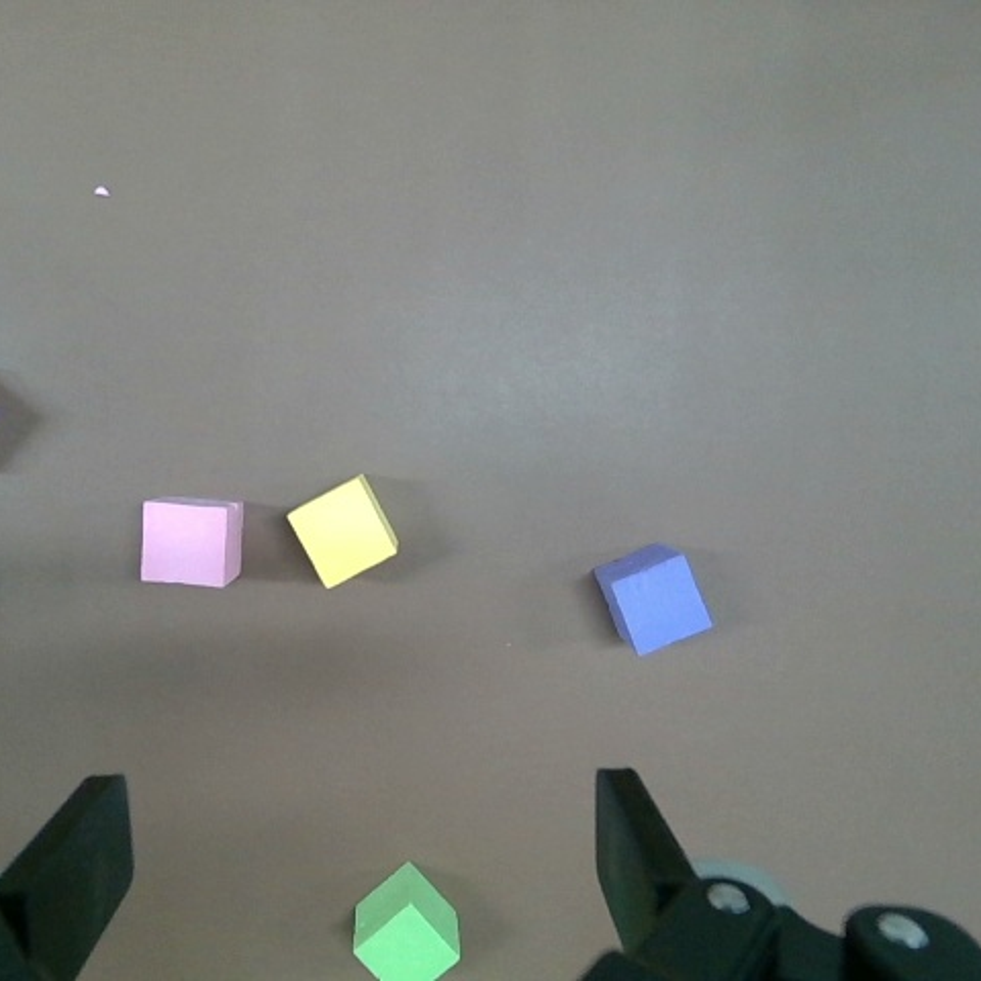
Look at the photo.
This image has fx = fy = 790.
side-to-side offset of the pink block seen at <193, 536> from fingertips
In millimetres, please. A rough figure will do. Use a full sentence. Taken left-right from the claw, the pink block seen at <193, 536> is located 149 mm to the left.
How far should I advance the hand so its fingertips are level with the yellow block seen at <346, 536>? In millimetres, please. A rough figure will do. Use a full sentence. The approach-axis offset between the TCP and the yellow block seen at <346, 536> is 414 mm.
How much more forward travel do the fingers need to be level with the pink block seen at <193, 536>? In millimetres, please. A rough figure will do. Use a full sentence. For the fingertips to be even with the pink block seen at <193, 536>, the arm must advance 415 mm.
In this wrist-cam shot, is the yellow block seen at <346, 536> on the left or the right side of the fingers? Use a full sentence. To grasp the yellow block seen at <346, 536>, the jaws have to slide left.
